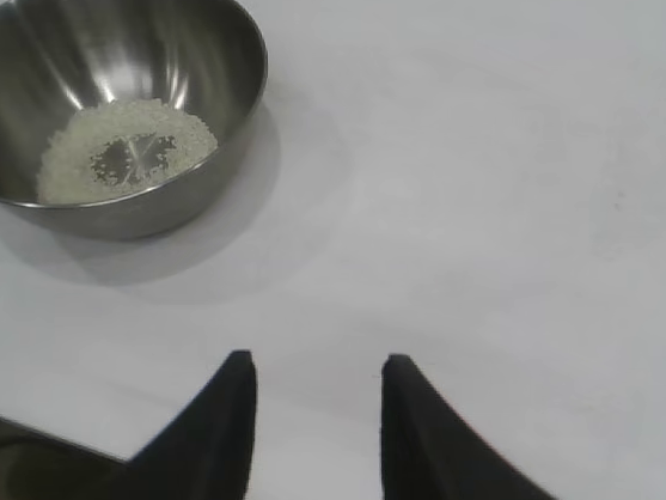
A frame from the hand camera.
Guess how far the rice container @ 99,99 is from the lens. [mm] The depth is 446 mm.
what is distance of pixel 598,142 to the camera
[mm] Its depth is about 432 mm.
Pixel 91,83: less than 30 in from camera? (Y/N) Y
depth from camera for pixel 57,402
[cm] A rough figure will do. 33 cm from the camera.
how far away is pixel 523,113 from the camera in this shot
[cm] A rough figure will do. It's 45 cm away.
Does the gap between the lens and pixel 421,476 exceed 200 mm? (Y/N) N
